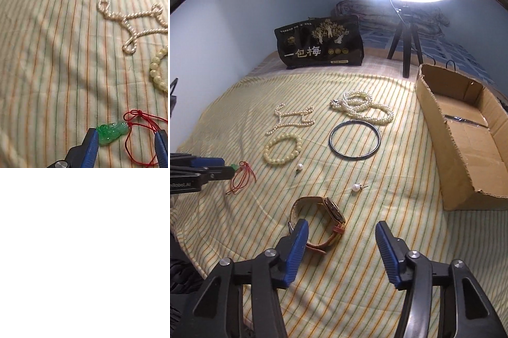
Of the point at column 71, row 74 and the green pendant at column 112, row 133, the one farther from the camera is the point at column 71, row 74.
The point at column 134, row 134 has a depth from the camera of 14 cm.
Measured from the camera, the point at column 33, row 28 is 18 cm away.
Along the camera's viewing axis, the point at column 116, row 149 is 13 cm out.
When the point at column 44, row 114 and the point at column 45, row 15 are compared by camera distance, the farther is the point at column 45, row 15.
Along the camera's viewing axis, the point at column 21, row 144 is 14 cm out.
